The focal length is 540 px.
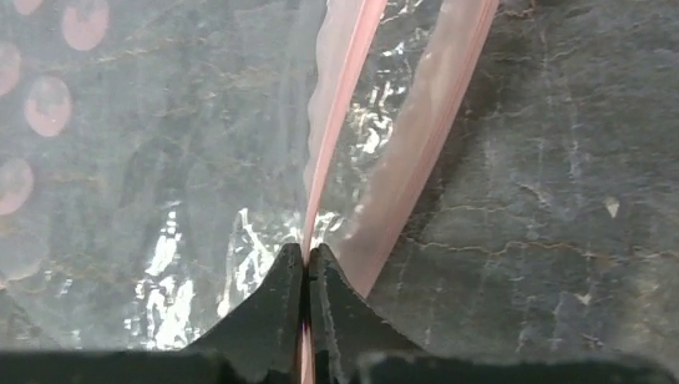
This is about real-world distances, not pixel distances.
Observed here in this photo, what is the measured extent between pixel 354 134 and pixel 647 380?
5.21 inches

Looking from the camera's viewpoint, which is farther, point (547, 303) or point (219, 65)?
point (219, 65)

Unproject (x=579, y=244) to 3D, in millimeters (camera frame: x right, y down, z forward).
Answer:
(61, 14, 141)

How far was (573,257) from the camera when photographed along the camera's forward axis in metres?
0.141

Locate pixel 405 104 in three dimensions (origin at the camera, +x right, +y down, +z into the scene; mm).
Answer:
(19, -25, 157)

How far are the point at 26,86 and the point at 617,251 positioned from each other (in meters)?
0.235

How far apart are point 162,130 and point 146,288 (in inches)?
2.36

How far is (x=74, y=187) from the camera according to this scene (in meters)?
0.216

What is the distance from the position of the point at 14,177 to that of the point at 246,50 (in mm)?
130

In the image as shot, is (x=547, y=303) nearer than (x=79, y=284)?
Yes

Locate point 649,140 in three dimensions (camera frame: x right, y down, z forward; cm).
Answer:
(7.6, -1.3, 13.5)

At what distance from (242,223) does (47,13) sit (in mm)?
135

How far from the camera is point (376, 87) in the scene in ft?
0.526

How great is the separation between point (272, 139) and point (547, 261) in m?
0.092

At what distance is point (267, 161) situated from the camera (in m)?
0.179

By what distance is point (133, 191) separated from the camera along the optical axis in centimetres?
20.3

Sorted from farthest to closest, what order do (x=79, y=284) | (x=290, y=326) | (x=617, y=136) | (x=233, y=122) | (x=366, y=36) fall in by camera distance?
(x=79, y=284), (x=233, y=122), (x=366, y=36), (x=617, y=136), (x=290, y=326)

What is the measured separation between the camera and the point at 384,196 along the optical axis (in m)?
0.159

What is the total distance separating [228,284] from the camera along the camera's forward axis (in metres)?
0.184

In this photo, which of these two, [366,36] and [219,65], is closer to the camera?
[366,36]

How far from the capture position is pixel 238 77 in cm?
18.5

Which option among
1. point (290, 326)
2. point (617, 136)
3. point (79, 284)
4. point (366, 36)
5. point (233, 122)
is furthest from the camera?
point (79, 284)

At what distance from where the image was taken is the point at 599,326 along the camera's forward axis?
138mm
